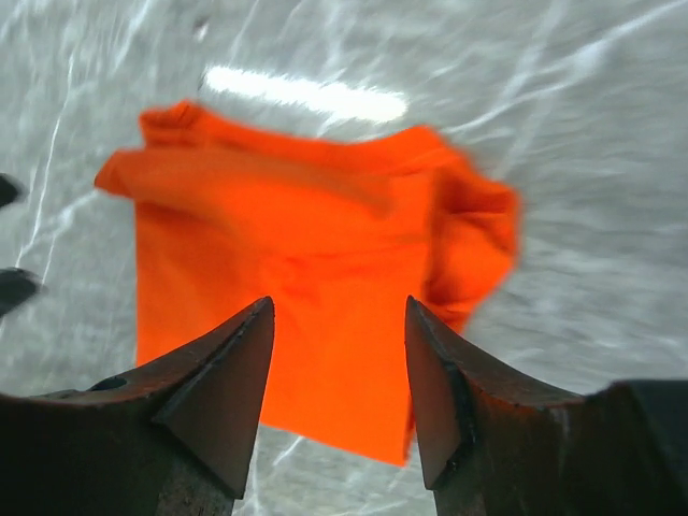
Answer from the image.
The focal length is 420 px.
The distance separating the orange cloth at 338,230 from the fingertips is 71 mm.
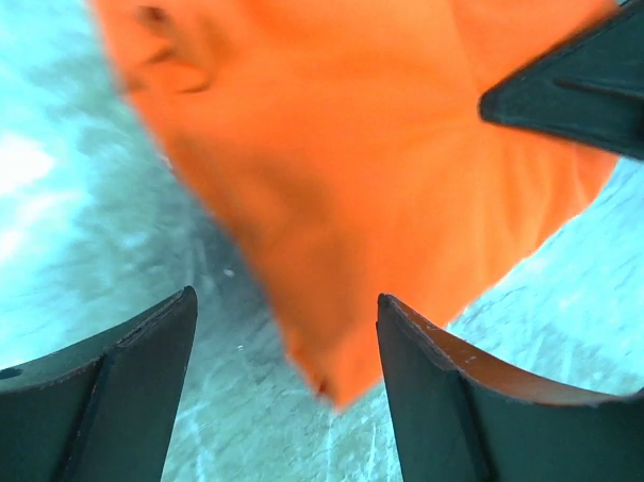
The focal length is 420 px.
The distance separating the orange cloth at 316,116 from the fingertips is 81 mm.
